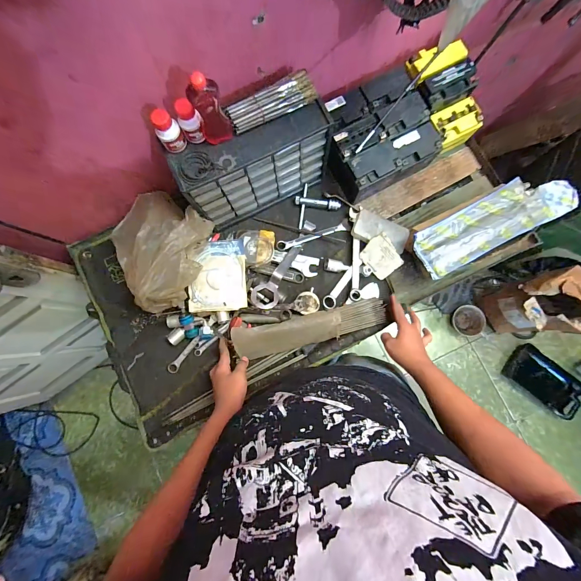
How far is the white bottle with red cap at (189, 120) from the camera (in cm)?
48.8
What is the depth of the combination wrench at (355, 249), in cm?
68.6
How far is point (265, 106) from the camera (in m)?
0.504
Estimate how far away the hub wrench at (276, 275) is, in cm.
68.0
